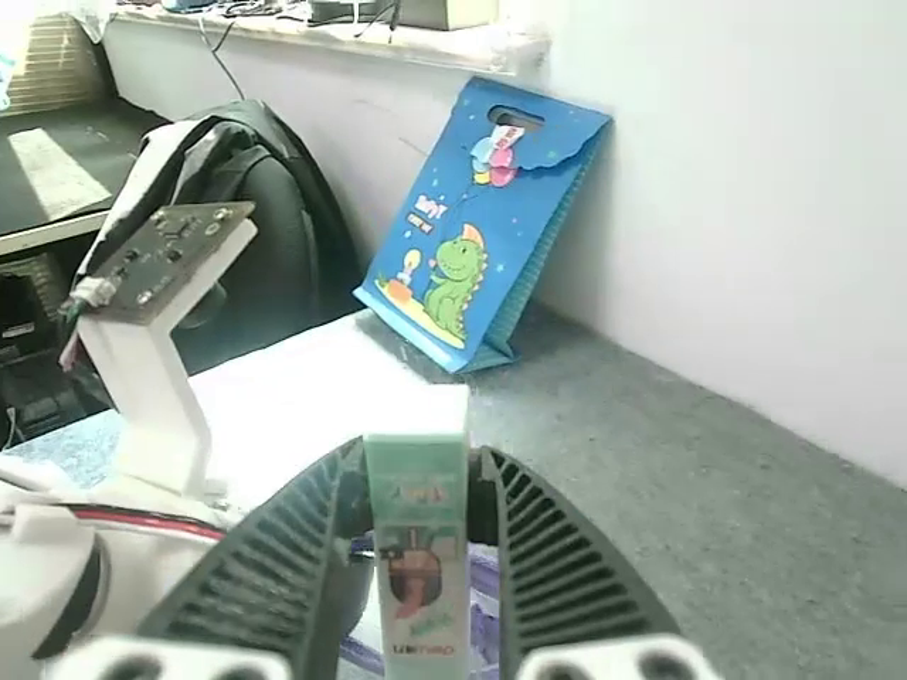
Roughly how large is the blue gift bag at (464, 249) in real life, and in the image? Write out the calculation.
Actual size: about 26.2 cm
Edge pixels: (421, 351), (531, 93)
Size in the image = sqrt((531 - 421)^2 + (351 - 93)^2) = 280 px
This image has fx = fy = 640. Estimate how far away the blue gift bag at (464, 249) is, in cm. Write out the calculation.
Distance = focal length * actual size / size in the image = 640 * 26.2 / 280 = 59.9 cm
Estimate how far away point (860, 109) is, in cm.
39.5
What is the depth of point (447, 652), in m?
0.134
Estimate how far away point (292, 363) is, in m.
0.640
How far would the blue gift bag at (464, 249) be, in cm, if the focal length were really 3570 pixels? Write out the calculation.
Distance = focal length * actual size / size in the image = 3570 * 26.2 / 280 = 334.1 cm
